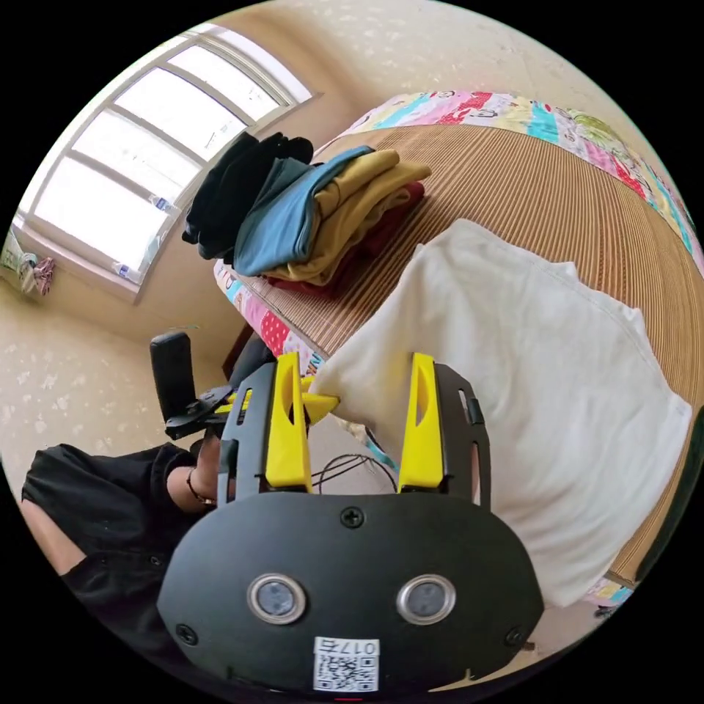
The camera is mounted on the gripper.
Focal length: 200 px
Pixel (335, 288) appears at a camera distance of thirty-five centimetres.
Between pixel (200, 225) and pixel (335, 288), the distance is thirty-seven centimetres.
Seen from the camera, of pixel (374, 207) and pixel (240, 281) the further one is pixel (240, 281).
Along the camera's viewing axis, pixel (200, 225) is thirty-four centimetres out.
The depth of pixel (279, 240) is twenty-five centimetres.
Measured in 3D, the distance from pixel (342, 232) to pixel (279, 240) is nine centimetres.
